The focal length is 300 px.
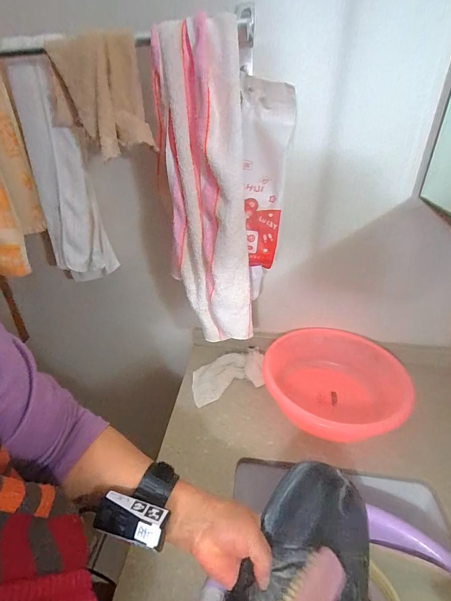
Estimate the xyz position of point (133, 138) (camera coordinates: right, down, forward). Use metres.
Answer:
(-0.126, -0.222, 0.414)

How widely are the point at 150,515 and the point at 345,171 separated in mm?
579

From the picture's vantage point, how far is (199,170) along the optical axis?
42.1cm

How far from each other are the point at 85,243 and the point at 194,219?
9.41 inches

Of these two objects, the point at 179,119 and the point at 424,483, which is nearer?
the point at 179,119

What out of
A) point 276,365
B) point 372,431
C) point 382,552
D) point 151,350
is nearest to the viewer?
point 382,552

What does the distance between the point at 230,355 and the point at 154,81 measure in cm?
50.5

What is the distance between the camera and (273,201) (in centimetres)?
48.2

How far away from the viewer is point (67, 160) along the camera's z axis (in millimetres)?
503

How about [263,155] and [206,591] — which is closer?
[206,591]

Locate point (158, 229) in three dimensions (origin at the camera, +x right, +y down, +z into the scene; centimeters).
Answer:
(-14.8, -15.7, 66.6)

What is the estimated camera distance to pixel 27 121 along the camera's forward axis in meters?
0.486

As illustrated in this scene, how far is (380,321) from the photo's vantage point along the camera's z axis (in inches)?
26.43

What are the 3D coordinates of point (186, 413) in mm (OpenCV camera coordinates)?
(-76, 217, 576)

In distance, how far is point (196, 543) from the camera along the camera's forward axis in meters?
0.307

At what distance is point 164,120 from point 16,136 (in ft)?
0.972

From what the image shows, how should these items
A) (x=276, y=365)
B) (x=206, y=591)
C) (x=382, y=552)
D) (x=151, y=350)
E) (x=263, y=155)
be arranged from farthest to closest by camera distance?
(x=151, y=350) > (x=276, y=365) > (x=263, y=155) > (x=382, y=552) > (x=206, y=591)

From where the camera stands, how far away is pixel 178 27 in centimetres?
37.2

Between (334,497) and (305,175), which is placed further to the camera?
(305,175)

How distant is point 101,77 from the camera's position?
38.7 cm

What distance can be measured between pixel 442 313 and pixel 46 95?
0.793 meters

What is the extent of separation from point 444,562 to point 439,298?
42.9 centimetres

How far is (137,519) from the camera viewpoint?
0.897 feet
